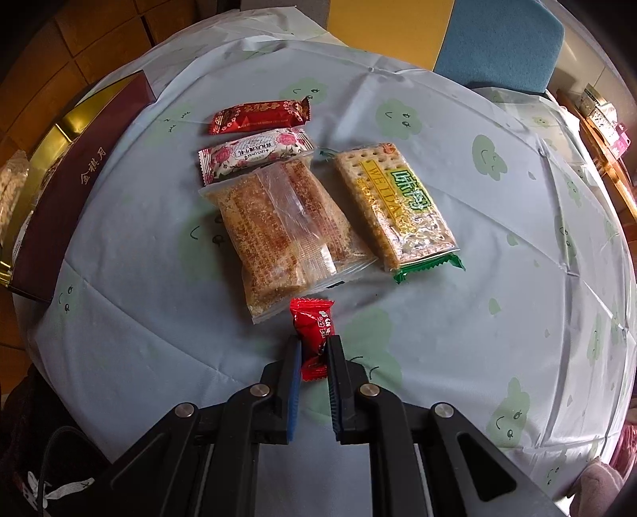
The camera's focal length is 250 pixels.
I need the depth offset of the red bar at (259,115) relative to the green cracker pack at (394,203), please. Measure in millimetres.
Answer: 26
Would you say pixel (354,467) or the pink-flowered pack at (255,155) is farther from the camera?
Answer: pink-flowered pack at (255,155)
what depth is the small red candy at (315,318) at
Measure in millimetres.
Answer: 116
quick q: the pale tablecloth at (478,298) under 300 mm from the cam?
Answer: Yes.
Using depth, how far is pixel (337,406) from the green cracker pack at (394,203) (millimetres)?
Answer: 111
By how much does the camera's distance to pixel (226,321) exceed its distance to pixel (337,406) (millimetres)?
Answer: 52
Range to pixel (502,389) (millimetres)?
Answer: 115
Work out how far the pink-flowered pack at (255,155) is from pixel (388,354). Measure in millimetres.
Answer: 150
